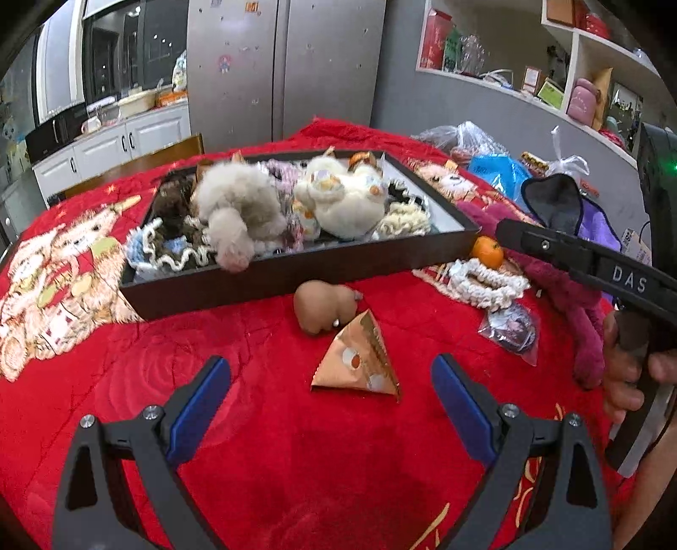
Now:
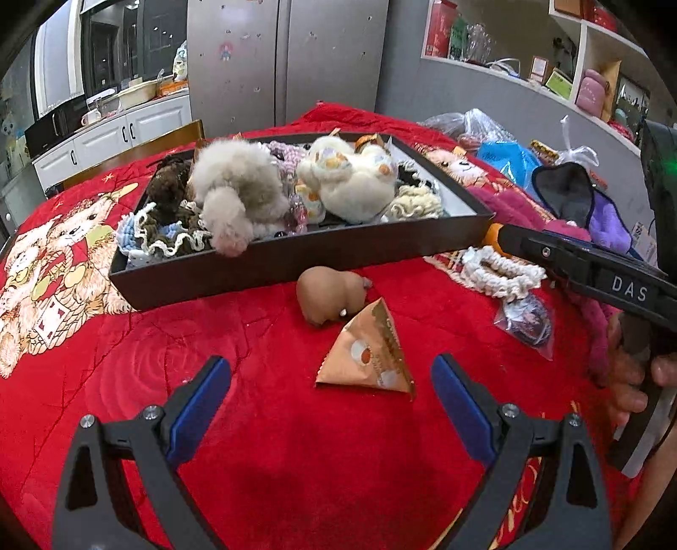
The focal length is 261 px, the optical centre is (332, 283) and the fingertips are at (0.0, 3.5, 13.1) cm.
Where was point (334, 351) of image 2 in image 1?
[327, 357]
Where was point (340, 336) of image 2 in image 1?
[333, 343]
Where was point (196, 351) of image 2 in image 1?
[200, 357]
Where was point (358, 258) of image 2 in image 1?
[350, 272]
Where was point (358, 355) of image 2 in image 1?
[348, 360]
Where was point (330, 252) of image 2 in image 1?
[324, 267]
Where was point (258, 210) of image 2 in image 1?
[258, 229]
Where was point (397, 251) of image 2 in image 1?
[387, 266]
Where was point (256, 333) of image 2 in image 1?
[257, 341]
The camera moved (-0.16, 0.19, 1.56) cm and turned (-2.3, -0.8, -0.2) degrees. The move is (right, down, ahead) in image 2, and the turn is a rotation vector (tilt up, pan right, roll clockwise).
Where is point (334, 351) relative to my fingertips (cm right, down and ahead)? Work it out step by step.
Match in image 1: (327, 357)
Lens distortion: small
With the camera's turn undone = (327, 357) rotated by (2.3, 0.8, 0.2) degrees = (330, 346)
Parallax in y = 346 − 351 = -5 px, too small to triangulate
Depth by eye ≈ 12.5 cm
Right of the camera = (x − centre x) × depth ÷ focal length = (334 − 332) × 12.5 ÷ 261 = 0.1 cm
Down from the camera = (y − centre y) × depth ÷ focal length = (351 − 283) × 12.5 ÷ 261 = 3.3 cm
Offset = (right, down, depth) − fingertips = (0.1, 3.3, 12.5) − (0.0, 3.5, 13.1) = (0.1, -0.2, -0.6) cm
Is that point where the fingertips would close? yes
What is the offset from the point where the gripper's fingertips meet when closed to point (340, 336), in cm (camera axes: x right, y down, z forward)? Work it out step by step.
Match in image 1: (333, 343)
Lens distortion: small
With the camera's turn undone = (333, 343) rotated by (2.3, 0.8, 0.2) degrees = (336, 332)
Parallax in x = 336 − 340 = -4 px, too small to triangulate
Depth by eye ≈ 12.6 cm
Right of the camera = (x − centre x) × depth ÷ focal length = (340 − 332) × 12.6 ÷ 261 = 0.4 cm
Down from the camera = (y − centre y) × depth ÷ focal length = (336 − 283) × 12.6 ÷ 261 = 2.6 cm
Offset = (right, down, depth) − fingertips = (0.4, 2.6, 12.6) − (0.0, 3.5, 13.1) = (0.4, -0.9, -0.5) cm
Is that point where the fingertips would close? yes
